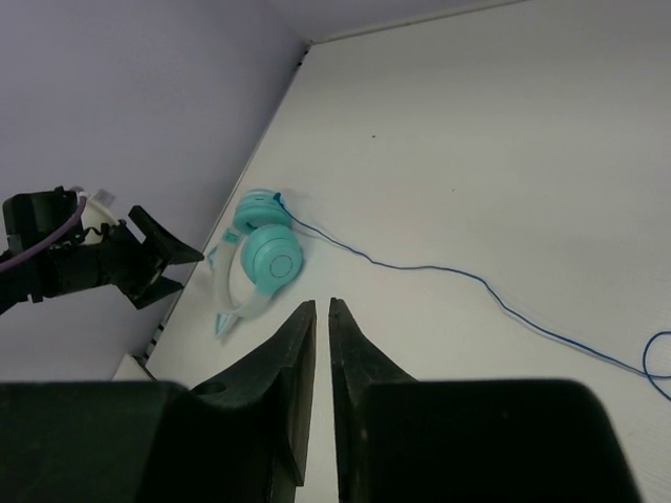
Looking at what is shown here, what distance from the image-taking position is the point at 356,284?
0.512 metres

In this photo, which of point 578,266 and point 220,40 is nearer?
point 578,266

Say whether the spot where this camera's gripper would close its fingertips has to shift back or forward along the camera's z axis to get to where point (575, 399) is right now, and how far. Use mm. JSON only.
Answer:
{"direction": "back", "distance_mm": 117}

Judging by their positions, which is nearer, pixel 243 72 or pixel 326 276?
pixel 326 276

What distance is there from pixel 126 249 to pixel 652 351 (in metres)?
0.551

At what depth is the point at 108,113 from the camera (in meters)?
0.675

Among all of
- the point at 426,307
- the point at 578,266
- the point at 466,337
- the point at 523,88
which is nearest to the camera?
the point at 578,266

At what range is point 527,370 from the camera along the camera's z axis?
0.355 metres

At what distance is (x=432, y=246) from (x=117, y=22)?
611mm

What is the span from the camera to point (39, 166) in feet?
2.074

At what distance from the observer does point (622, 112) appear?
39.5 cm

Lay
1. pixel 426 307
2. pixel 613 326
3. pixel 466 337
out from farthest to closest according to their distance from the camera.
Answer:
pixel 426 307 > pixel 466 337 > pixel 613 326

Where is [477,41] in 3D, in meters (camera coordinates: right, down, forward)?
(0.189, -0.288, 0.555)

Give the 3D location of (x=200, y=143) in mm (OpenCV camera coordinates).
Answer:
(-260, -212, 786)

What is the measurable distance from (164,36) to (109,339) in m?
0.549

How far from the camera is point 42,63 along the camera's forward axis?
605 mm

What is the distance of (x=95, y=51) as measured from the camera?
64.3 centimetres

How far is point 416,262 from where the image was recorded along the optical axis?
47.1cm

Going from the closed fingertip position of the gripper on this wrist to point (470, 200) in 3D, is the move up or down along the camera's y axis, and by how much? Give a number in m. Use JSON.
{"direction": "up", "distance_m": 0.079}

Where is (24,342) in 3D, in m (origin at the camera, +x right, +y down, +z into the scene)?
(-0.518, 0.145, 0.678)

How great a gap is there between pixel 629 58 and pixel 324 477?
20.89 inches

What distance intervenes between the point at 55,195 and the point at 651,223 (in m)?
0.593

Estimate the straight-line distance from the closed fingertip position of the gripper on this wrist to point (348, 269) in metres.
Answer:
0.382

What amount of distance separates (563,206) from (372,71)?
0.409 meters

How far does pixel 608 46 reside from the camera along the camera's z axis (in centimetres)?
43.2

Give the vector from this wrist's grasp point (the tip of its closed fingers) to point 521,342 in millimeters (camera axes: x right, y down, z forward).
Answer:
(169, 59, 219)
